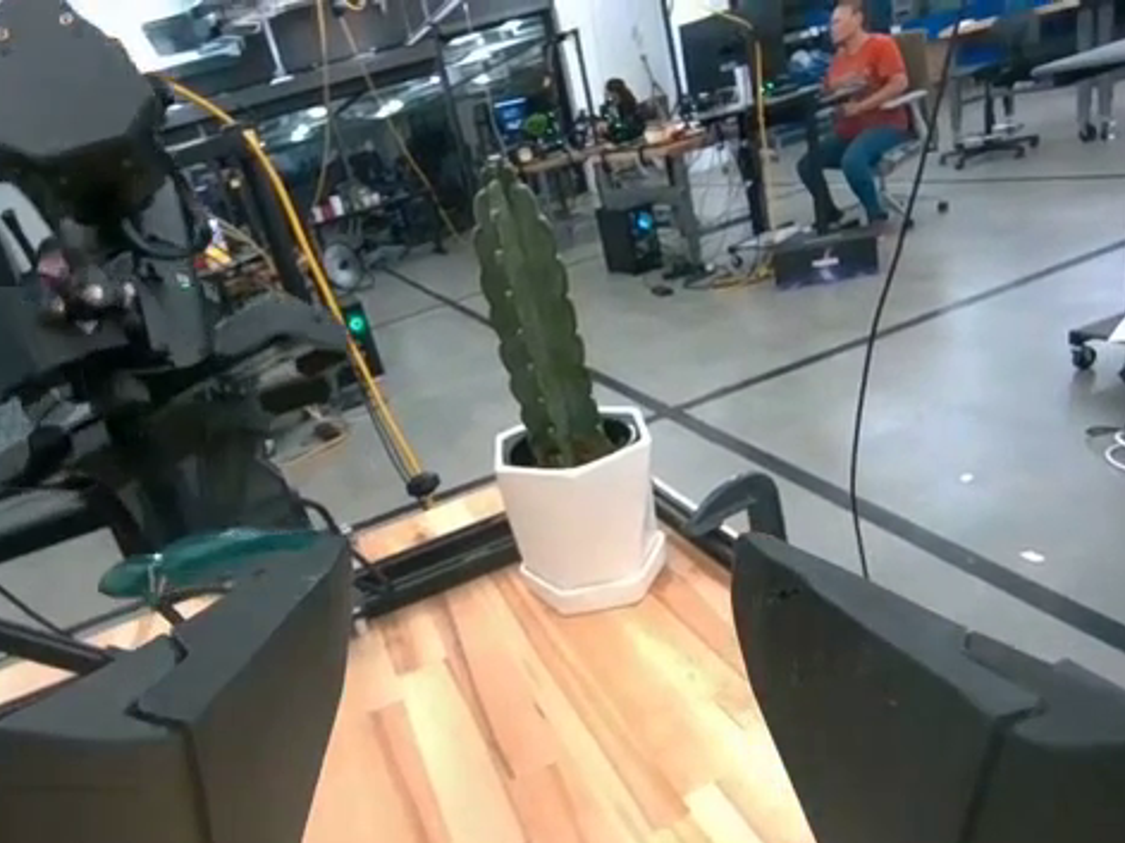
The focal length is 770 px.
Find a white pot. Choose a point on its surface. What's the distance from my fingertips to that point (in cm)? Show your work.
Where the fingertips would meet: at (548, 565), depth ≈ 10.9 cm
White pot: at (583, 521), depth ≈ 62.0 cm
Ahead = object depth - fingertip depth = 62.0 - 10.9 = 51.1 cm
Right of the fingertips ≈ 7.8 cm
Down from the fingertips ≈ 5.2 cm
Total distance = √(ahead² + right² + down²) = √(51.1² + 7.8² + 5.2²) = 52.0 cm
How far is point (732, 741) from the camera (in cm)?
49.5
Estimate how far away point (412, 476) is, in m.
1.423
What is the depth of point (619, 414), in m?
0.678
